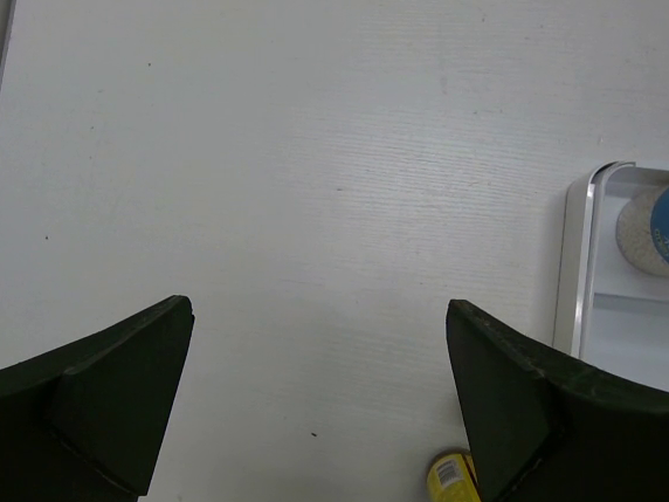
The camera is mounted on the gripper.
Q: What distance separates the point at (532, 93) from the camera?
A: about 0.342 m
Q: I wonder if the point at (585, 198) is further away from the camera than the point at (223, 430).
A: no
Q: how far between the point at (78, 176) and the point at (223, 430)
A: about 0.238 m
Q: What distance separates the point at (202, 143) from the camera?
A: about 0.368 m
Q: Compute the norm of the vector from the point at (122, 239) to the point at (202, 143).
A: about 0.101 m
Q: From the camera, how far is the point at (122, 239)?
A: about 0.368 m
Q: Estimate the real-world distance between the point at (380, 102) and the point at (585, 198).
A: about 0.161 m
